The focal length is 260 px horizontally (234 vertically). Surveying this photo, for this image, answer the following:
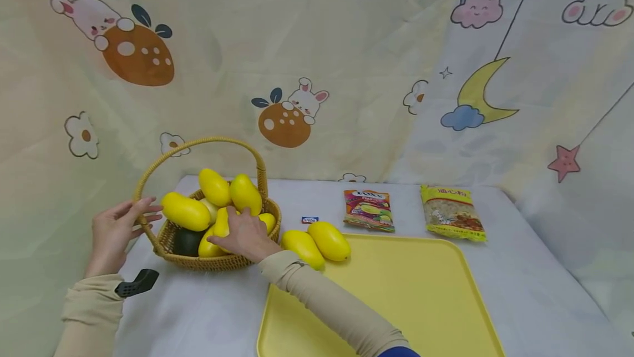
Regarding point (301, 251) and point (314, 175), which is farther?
point (314, 175)

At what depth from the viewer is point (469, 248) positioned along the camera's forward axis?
0.621 m

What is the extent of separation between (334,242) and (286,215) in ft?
0.651

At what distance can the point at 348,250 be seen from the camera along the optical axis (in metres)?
0.565

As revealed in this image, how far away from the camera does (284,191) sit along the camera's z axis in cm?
78.9

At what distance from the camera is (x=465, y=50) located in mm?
543

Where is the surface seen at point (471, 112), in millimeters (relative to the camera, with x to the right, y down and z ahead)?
(385, -183, 636)

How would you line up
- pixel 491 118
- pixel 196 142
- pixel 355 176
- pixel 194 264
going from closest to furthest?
pixel 196 142 < pixel 194 264 < pixel 491 118 < pixel 355 176

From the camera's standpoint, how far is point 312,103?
0.599 m

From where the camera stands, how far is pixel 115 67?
55.8cm

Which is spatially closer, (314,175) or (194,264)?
(194,264)

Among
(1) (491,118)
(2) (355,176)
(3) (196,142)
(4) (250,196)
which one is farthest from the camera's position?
(2) (355,176)

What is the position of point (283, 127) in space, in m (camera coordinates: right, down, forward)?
(-0.085, -0.145, 0.665)

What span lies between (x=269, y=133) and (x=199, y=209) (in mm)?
272

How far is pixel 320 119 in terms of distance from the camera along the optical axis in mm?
633

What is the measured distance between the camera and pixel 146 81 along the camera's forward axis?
0.588m

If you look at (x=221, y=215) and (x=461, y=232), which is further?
(x=461, y=232)

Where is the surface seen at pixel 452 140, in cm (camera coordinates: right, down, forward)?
(36.8, -11.5, 69.3)

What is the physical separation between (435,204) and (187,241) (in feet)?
2.012

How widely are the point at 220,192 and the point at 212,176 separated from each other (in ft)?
0.177

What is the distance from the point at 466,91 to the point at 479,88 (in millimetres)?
31

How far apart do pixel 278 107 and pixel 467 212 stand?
563 mm

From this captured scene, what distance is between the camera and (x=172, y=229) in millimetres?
587
